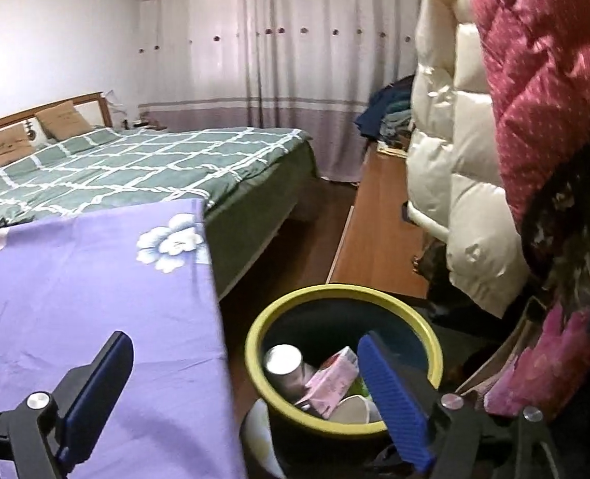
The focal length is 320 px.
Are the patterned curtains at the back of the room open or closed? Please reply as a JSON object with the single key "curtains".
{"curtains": "closed"}
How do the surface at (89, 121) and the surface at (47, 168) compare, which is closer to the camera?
The surface at (47, 168) is closest.
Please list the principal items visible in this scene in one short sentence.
The scene contains a bed, pillows, curtains, a purple cloth, a round bin, hanging coats and a gripper.
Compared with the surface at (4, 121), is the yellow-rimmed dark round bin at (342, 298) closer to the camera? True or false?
True.
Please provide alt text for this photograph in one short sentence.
A robotic gripper is positioned near a round bin in a bedroom with a bed and hanging jackets.
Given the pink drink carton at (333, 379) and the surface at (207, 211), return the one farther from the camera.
It would be the surface at (207, 211).
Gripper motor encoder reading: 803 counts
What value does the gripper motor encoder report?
803 counts
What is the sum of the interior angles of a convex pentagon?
The interior angles of a convex pentagon sum to 540 degrees.
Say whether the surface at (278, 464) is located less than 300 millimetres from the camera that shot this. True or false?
False.
